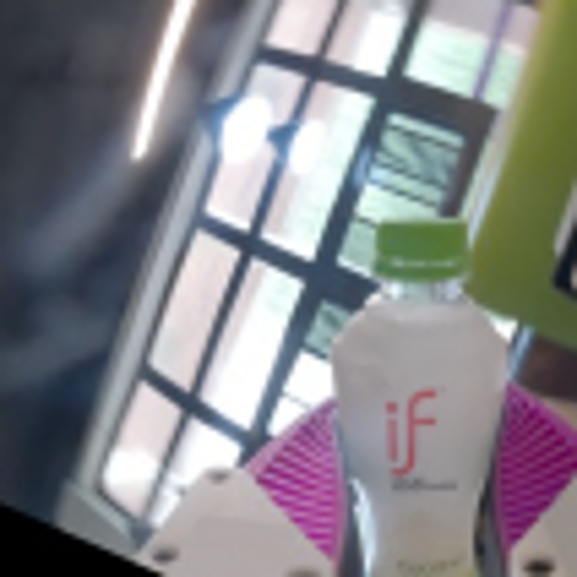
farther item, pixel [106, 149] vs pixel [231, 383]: pixel [231, 383]
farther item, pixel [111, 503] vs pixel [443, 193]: pixel [111, 503]
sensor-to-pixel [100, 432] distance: 3.78 m
